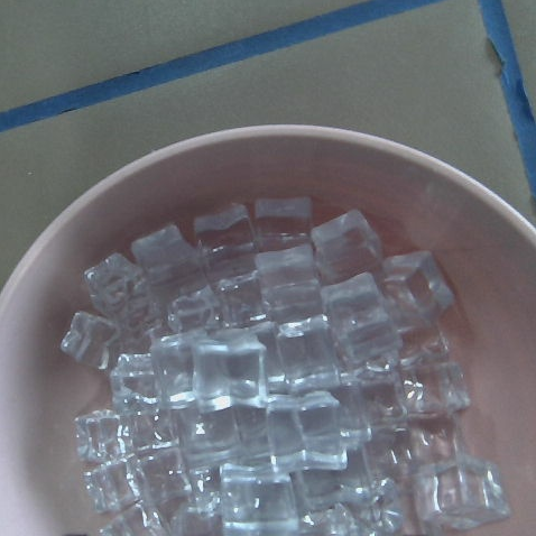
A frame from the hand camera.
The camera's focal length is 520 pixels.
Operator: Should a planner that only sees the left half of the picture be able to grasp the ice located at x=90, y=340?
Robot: yes
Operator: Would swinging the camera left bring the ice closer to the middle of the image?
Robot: yes
